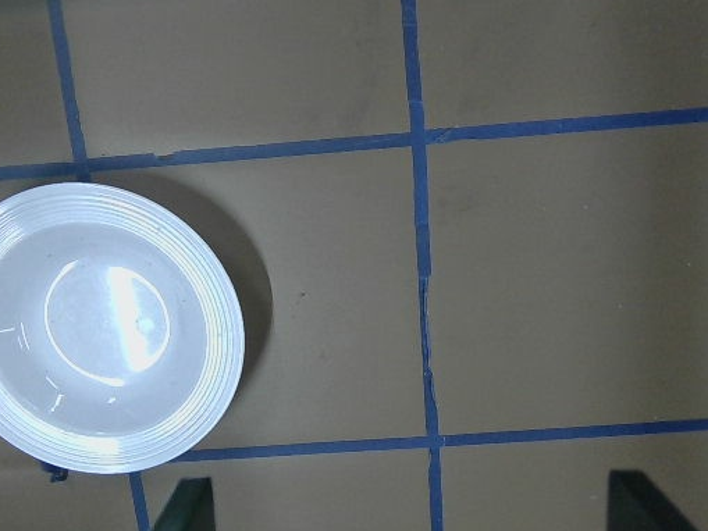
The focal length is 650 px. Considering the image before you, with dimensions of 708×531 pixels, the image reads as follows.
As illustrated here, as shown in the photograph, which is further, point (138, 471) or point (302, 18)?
point (138, 471)

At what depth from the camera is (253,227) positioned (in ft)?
1.573

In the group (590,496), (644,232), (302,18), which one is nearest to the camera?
(302,18)

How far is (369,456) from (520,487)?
125 mm

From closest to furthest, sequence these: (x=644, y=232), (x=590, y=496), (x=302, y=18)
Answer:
1. (x=302, y=18)
2. (x=644, y=232)
3. (x=590, y=496)

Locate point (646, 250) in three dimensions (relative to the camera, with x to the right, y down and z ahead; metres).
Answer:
(0.214, -0.011, 0.473)

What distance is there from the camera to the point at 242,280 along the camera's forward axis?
49.0 centimetres

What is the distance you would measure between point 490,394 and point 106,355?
0.299 metres

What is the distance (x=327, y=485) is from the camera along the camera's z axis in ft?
1.741

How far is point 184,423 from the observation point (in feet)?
1.598

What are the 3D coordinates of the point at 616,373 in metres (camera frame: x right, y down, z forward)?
(0.202, 0.083, 0.498)

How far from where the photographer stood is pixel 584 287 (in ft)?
1.581

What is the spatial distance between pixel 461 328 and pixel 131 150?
0.277m

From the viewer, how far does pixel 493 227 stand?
473mm

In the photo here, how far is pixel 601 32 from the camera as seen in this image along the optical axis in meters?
0.437

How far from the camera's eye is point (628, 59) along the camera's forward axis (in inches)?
17.34

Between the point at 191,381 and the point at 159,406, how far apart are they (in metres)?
0.035

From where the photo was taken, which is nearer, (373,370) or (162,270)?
(162,270)

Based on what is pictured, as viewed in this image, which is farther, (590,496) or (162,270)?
(590,496)

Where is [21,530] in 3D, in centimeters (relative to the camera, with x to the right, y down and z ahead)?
(-28.2, 22.5, 55.2)

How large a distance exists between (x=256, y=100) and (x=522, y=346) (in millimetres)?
269

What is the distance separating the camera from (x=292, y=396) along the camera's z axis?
512mm

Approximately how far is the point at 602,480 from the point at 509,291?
0.585ft
